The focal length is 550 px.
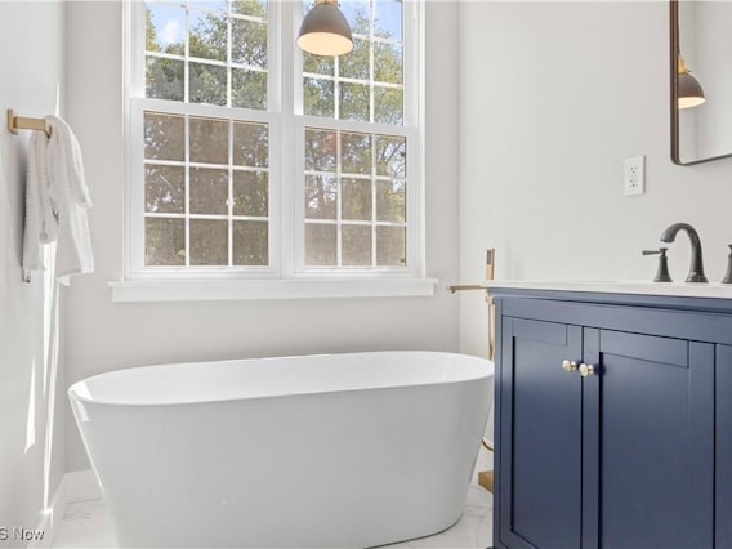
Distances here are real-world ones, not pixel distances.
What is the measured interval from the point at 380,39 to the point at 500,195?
119 cm

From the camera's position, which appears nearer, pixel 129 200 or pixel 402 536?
pixel 402 536

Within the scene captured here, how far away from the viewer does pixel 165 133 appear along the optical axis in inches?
109

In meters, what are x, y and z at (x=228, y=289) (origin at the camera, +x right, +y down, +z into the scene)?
(-0.67, 0.07, 2.71)

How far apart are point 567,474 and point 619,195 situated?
3.65ft

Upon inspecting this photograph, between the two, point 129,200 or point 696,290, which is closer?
point 696,290

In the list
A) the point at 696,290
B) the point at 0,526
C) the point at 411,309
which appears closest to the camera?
the point at 696,290

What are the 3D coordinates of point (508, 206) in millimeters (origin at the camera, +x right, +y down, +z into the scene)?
(701, -333, 2683)

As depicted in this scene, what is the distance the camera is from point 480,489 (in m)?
2.62

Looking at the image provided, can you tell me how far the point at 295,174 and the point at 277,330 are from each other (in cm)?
83

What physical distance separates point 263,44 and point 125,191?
106 cm

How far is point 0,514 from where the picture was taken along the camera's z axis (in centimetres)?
152

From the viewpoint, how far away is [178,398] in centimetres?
248

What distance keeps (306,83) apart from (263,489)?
2.10 m

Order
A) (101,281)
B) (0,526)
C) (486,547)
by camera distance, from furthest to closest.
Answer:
1. (101,281)
2. (486,547)
3. (0,526)

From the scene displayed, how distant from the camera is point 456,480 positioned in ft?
7.15

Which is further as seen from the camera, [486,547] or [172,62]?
[172,62]

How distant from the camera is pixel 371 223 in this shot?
3122 mm

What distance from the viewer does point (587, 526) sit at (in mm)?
1301

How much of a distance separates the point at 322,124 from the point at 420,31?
0.82m

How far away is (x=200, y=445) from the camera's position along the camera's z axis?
180 centimetres

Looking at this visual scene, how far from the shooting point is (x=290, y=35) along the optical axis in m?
2.93

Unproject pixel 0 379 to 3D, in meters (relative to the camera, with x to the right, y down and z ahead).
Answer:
(-0.98, 0.28, 1.52)
